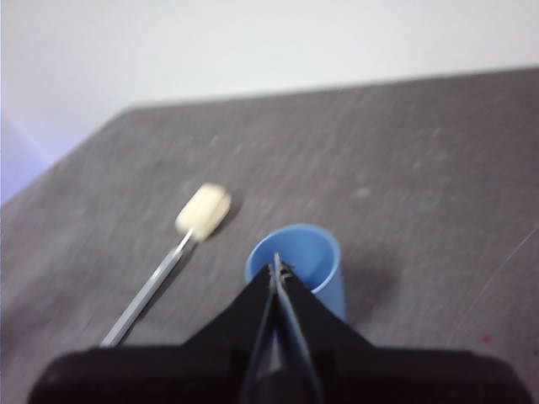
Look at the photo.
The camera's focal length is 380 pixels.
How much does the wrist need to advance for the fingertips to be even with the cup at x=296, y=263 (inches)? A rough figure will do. approx. 9 in
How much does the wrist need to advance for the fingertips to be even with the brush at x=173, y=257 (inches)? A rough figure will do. approx. 14 in
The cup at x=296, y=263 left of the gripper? no
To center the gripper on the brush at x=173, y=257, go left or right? left
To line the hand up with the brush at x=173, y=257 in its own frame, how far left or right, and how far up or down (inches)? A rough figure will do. 6 in to the left; 8 in down
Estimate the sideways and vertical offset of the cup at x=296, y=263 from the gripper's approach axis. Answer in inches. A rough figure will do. 1 in to the right; 5 in down
